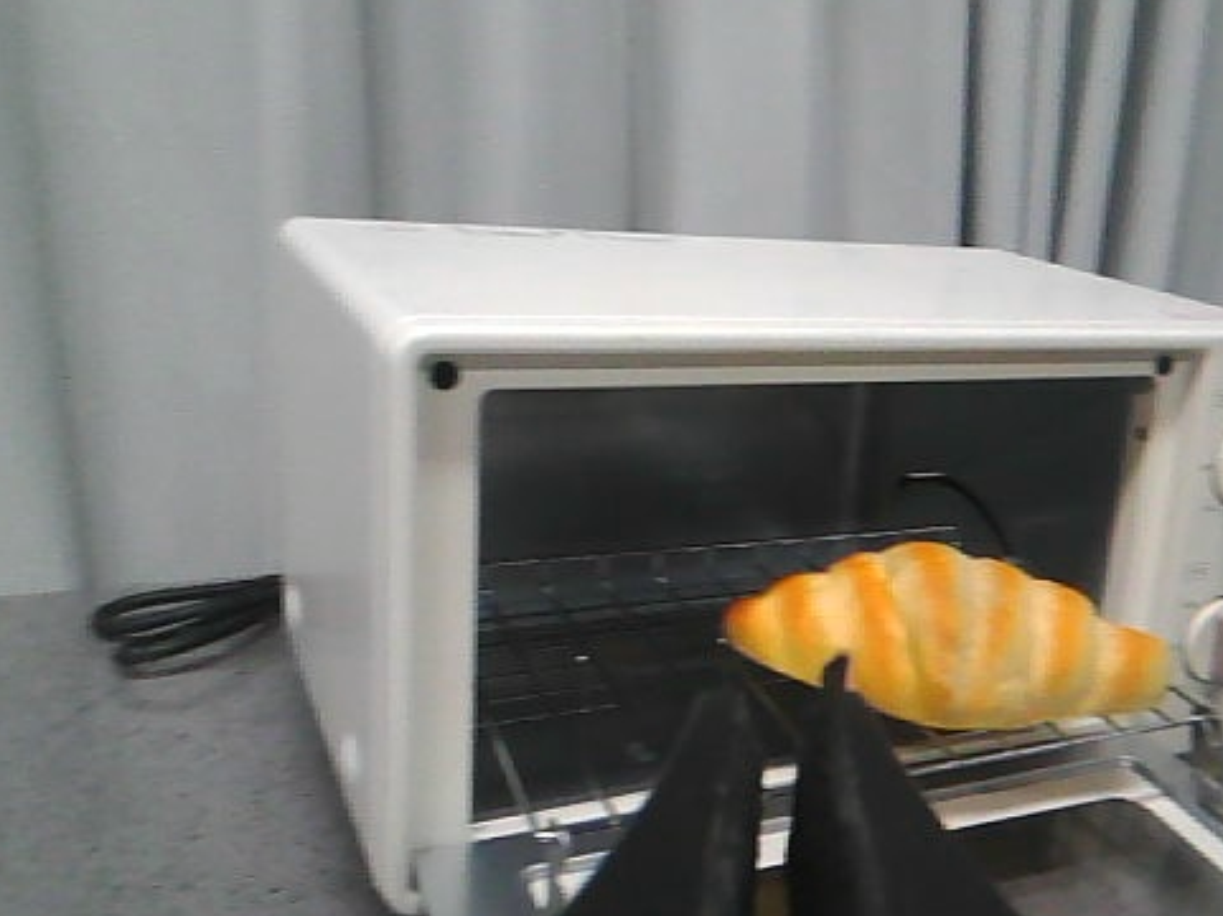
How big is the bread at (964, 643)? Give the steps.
Actual size ≈ 13.9 cm
Edge pixels: (771, 586), (1156, 701)
Apparent size = √((1156 - 771)² + (701 - 586)²) = 402 px
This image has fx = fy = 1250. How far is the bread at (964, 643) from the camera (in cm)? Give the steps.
Depth = focal length · actual size / apparent size = 1250 · 13.9 / 402 = 43.2 cm
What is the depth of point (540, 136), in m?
0.66
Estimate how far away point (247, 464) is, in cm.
65.5
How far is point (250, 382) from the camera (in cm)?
64.4
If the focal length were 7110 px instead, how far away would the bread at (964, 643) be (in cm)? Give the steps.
Depth = focal length · actual size / apparent size = 7110 · 13.9 / 402 = 245.8 cm
